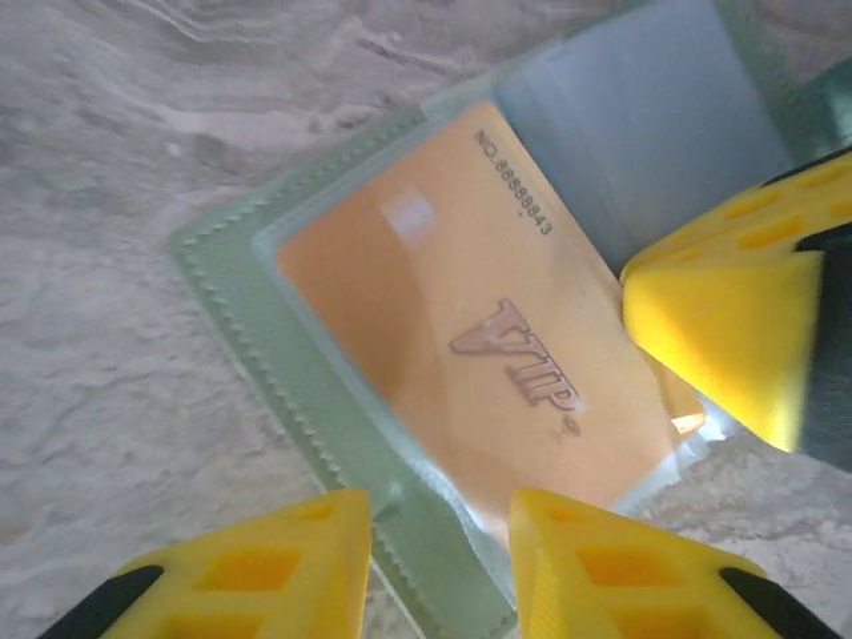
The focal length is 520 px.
To reach the card holder located at (240, 281), does the tan card located at (439, 305) need to go left or right, judging by the image?
A) left
B) right
=> A)
In the camera frame, which vertical direction should the end effector take to avoid the tan card located at (439, 305): down or up?
A) up
B) down
=> B)
